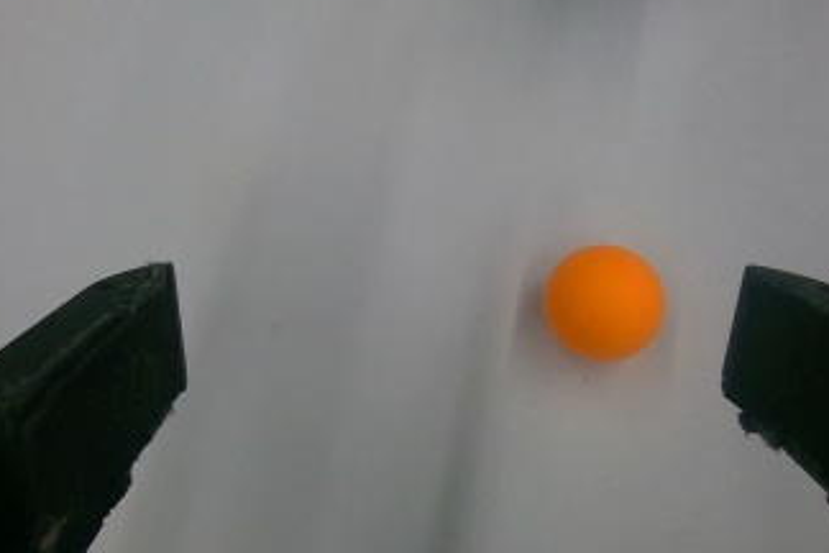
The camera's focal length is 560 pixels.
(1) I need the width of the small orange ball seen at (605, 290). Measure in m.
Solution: About 0.038 m.
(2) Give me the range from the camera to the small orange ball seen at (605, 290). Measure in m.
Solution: About 0.183 m.
